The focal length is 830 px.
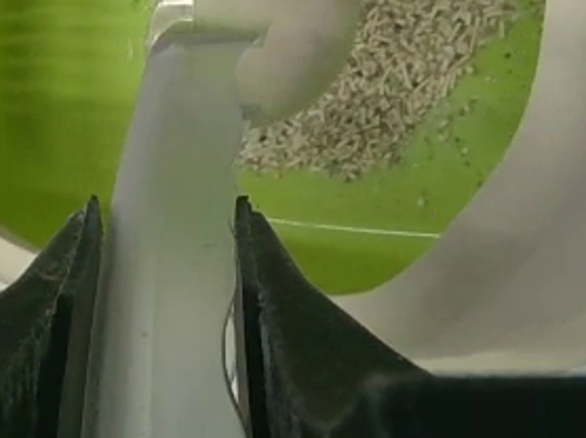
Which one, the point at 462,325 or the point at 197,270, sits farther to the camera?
the point at 462,325

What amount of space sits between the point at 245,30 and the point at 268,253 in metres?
0.06

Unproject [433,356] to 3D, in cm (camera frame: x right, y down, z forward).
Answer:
(3.3, 3.3, 20.9)

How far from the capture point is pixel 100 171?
1.349ft

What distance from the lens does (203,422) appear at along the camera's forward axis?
111 mm

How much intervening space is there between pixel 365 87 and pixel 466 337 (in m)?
0.16

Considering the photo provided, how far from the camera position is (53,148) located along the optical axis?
0.42 m

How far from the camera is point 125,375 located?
11.3 centimetres

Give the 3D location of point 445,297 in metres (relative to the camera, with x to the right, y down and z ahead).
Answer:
(0.033, 0.017, 0.187)

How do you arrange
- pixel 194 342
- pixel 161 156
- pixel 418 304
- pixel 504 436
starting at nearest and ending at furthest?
pixel 504 436, pixel 194 342, pixel 161 156, pixel 418 304

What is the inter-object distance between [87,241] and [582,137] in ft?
0.36

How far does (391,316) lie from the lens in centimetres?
19.3

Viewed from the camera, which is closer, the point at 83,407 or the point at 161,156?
the point at 83,407

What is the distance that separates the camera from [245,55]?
0.16 meters

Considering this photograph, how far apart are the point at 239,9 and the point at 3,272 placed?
0.16m

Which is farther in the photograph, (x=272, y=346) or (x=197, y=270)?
(x=197, y=270)

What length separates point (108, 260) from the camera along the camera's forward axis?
0.13m

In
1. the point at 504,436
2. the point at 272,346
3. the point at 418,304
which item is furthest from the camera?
the point at 418,304

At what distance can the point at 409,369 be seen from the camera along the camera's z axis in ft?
0.27

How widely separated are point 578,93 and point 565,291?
5.6 cm

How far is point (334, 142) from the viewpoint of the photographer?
0.35 meters

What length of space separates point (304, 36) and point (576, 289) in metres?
0.10

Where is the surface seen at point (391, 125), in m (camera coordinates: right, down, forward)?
(0.040, -0.039, 0.345)
